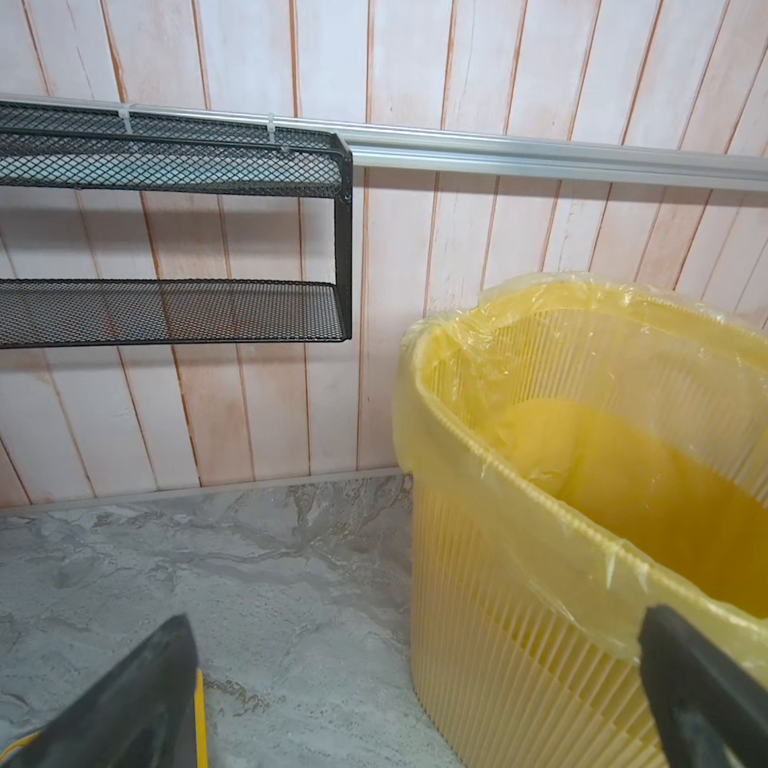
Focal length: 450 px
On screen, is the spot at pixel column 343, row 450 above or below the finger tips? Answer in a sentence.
In the photo, the spot at pixel column 343, row 450 is above the finger tips.
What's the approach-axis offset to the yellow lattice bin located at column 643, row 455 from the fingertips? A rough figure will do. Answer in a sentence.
Along the tool axis, the yellow lattice bin located at column 643, row 455 sits beyond the tool tip by 25 centimetres.
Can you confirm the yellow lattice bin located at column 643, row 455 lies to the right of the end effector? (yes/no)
yes
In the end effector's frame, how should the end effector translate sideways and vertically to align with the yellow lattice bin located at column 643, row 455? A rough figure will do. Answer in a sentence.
Aligning the claw with the yellow lattice bin located at column 643, row 455 in the end effector's frame takes 19 centimetres right and 14 centimetres down.
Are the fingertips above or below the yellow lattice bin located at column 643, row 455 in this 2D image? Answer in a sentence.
In the 2D image, the fingertips are below the yellow lattice bin located at column 643, row 455.
